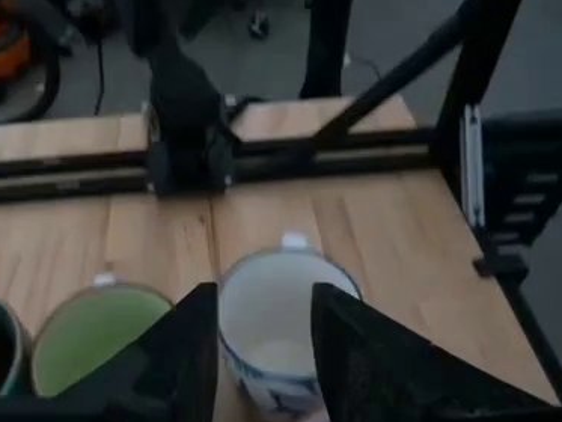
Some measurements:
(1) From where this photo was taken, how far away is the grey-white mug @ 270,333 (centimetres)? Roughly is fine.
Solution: Around 27 centimetres.
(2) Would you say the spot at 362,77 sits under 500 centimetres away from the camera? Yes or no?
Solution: Yes.
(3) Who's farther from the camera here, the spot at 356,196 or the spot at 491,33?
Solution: The spot at 356,196.
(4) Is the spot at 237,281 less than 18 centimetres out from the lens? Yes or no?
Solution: No.
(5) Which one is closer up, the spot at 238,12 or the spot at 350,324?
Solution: The spot at 350,324.
